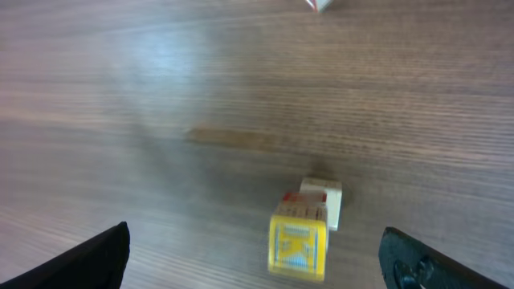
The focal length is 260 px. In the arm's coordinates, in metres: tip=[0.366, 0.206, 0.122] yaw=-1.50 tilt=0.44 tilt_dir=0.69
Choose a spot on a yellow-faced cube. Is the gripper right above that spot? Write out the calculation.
Yellow-faced cube: pixel (299, 229)
Spot straight below the gripper: (296, 174)
Gap right in the image ≈ 0.012 m
Gap up in the image ≈ -0.014 m
Image right, in the arm's axes = (cos(yaw), sin(yaw)) = (cos(-1.50), sin(-1.50)) = (0.071, -0.997)
Image up, in the arm's axes = (-sin(yaw), cos(yaw)) = (0.997, 0.071)
Move = gap right × image right + gap up × image up = 0.012 × (0.071, -0.997) + (-0.014) × (0.997, 0.071) = (-0.013, -0.013) m
New position = tip + move = (0.366, 0.206) + (-0.013, -0.013) = (0.353, 0.193) m
Distance to move = √((-0.013)² + (-0.013)²) = 0.018 m
Lined up (within 0.02 m)? 0.018 < 0.02, so yes
